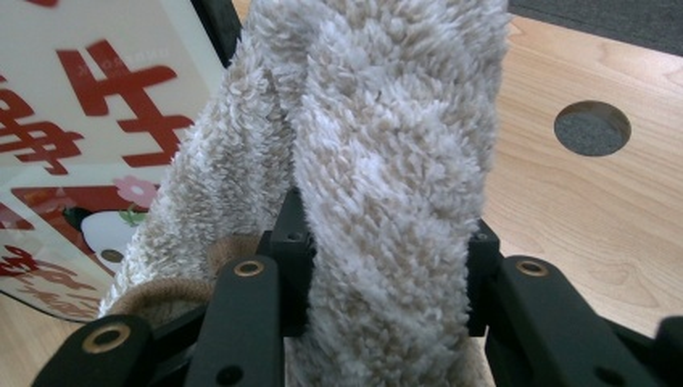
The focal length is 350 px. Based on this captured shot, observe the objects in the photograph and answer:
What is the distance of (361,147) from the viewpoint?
7.4cm

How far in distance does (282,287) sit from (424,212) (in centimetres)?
3.5

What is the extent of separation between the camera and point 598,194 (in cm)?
24.3

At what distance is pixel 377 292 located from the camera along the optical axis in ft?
0.232

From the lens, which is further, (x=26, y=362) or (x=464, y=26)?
(x=26, y=362)

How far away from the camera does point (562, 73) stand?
0.286m

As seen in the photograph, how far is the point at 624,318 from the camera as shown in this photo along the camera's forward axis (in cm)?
21.2

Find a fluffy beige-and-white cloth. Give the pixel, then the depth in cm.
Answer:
(379, 131), 7.3 cm

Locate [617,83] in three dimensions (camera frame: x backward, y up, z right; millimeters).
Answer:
(-270, 86, 216)

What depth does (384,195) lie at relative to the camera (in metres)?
0.072

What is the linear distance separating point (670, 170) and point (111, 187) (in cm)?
33.7

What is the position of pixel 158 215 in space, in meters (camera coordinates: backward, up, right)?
(-0.111, -0.007, -0.058)

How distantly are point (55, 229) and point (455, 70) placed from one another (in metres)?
0.213

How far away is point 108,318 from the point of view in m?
0.062

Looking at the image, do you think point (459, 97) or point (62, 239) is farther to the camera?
point (62, 239)

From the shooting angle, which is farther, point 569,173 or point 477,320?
point 569,173

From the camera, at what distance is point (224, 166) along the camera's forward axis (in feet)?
0.333

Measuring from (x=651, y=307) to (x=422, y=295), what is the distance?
0.743 feet
